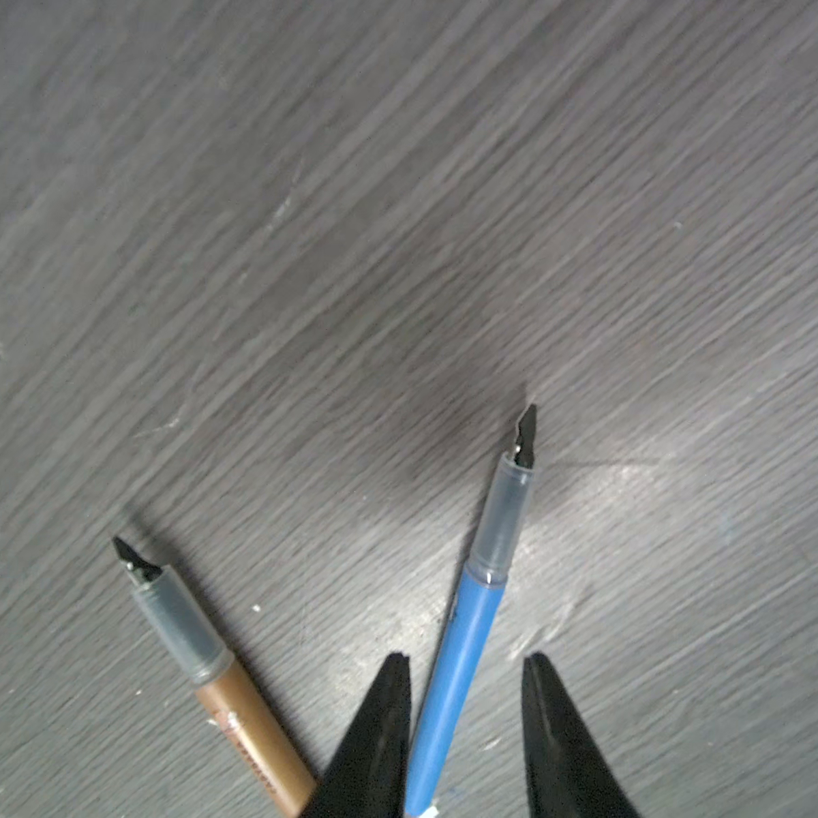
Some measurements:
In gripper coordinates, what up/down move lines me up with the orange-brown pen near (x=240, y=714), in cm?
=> down 4.0
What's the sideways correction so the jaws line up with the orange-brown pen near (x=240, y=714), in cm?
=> left 6.2
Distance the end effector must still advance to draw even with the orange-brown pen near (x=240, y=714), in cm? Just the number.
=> 1.8
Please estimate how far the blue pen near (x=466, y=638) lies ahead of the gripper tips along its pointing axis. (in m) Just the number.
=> 0.021
